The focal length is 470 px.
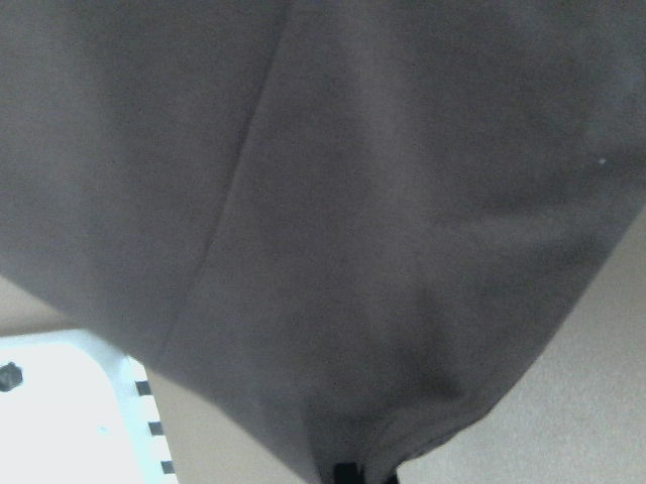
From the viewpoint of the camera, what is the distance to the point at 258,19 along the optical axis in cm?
14.8

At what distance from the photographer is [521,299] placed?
0.510ft

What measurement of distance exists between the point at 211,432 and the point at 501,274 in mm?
127

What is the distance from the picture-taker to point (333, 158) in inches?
6.08

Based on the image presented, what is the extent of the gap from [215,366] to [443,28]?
5.44 inches

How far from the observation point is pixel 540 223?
148 millimetres

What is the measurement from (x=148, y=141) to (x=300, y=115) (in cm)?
5.3

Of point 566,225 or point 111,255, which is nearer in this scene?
point 566,225

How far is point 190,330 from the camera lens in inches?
6.60

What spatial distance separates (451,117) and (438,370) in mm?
83

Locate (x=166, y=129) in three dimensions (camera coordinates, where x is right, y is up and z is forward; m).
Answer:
(-0.054, 0.038, 0.160)

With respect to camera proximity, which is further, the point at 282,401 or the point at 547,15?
the point at 282,401

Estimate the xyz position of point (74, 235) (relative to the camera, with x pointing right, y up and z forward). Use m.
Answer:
(-0.090, 0.002, 0.168)

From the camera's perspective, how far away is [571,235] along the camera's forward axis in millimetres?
148

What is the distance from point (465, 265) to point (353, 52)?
7.7 cm

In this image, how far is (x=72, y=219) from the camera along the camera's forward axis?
16.7 cm

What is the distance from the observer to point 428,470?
0.588 ft

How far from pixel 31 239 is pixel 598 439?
0.709 feet

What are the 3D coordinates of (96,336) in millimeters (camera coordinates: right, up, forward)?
(-87, -36, 177)

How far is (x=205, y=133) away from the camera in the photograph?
6.28 inches
